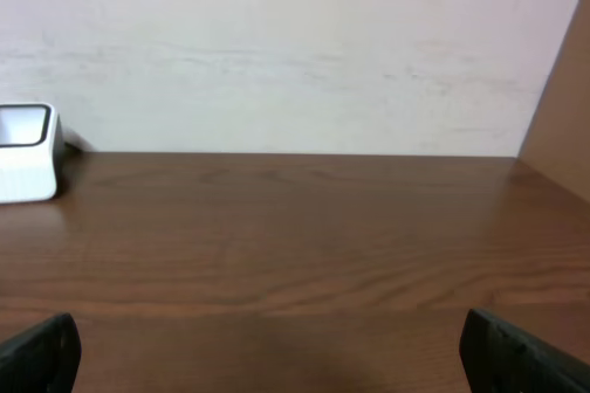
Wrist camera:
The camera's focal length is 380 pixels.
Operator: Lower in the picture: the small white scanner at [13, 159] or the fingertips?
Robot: the fingertips
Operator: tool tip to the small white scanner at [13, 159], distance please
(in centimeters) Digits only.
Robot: 44
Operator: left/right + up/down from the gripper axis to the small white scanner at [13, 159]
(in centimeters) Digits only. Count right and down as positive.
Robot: -28, 5
